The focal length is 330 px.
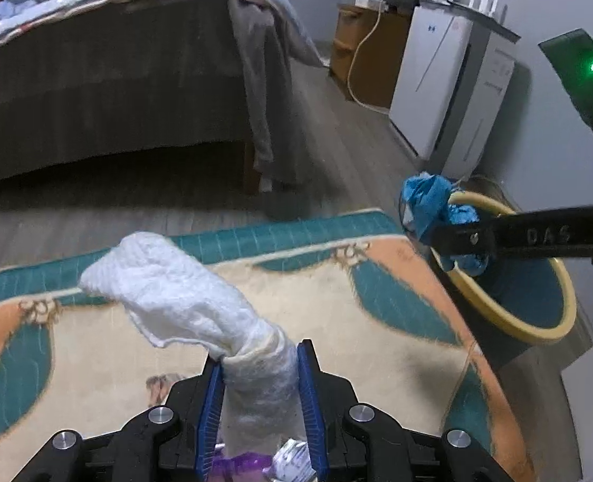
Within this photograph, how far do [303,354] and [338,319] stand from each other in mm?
192

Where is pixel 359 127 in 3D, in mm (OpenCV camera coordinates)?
(256, -456, 1240)

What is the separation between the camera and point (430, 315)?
0.302 metres

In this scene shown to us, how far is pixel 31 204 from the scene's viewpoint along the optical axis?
660 mm

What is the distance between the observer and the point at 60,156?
0.630 metres

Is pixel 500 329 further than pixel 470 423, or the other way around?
pixel 500 329

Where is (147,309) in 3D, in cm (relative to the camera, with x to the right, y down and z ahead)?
(-4.8, 2.2, 9.7)

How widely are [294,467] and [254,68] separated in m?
0.603

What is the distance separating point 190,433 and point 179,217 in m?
0.685

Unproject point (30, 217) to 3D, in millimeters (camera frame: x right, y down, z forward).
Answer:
(-671, -81, 627)

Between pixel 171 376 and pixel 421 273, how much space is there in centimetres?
27.4

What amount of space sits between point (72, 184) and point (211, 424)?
913 millimetres

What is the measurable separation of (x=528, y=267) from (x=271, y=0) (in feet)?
2.253

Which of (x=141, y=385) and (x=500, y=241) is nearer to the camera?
(x=500, y=241)

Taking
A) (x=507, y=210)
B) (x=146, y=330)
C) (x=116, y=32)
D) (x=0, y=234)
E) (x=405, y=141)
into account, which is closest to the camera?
(x=146, y=330)

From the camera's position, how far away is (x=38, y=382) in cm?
19.0

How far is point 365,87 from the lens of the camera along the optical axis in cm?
144.1

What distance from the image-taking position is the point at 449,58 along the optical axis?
0.803m

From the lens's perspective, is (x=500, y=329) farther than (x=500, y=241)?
Yes

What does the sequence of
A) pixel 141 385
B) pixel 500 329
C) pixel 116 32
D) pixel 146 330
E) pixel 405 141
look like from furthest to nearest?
pixel 405 141, pixel 116 32, pixel 500 329, pixel 141 385, pixel 146 330

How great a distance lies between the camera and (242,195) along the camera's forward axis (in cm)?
78.8

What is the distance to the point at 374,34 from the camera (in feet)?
4.087

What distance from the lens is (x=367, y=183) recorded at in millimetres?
925
